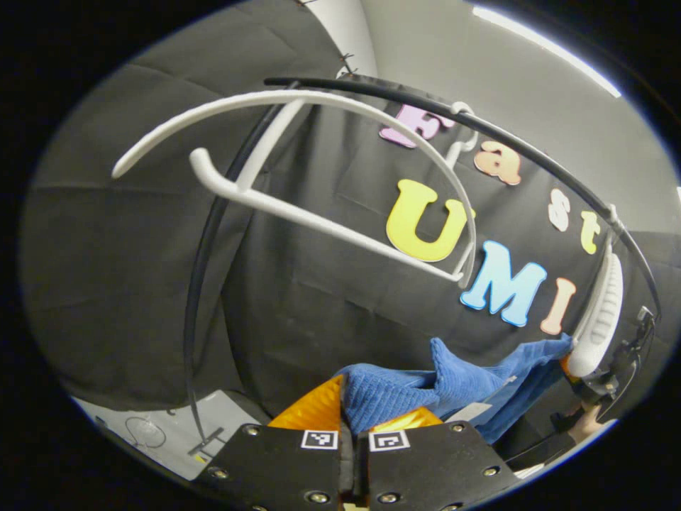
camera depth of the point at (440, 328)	77.8 cm.
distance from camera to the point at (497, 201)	79.5 cm.
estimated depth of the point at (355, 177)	84.9 cm.
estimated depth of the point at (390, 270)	80.9 cm.
